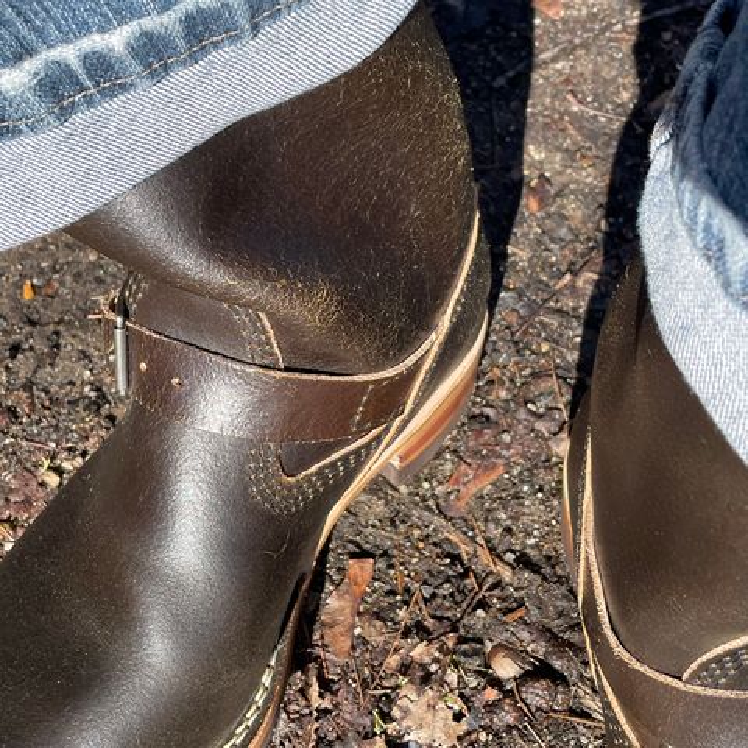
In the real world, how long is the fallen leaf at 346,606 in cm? 5
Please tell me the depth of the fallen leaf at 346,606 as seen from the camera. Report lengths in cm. 79
